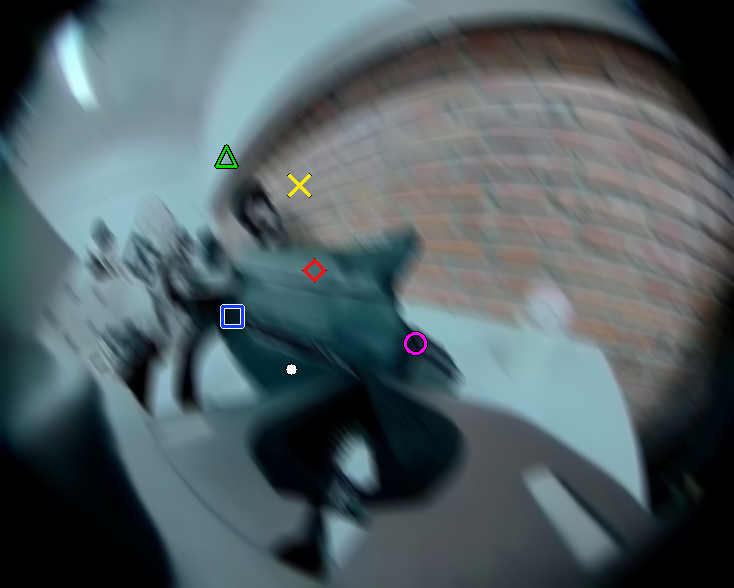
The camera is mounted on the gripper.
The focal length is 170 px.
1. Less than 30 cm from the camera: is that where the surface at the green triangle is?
no
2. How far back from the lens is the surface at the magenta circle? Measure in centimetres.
Somewhere near 11.9 cm.
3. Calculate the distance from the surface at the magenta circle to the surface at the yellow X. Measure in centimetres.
Looks like 72.0 cm.
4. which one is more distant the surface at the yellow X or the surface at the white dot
The more distant is the surface at the yellow X.
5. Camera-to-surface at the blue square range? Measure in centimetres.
It's roughly 20.8 cm from the lens.
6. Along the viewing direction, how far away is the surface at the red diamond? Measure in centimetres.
17.2 cm from the camera.
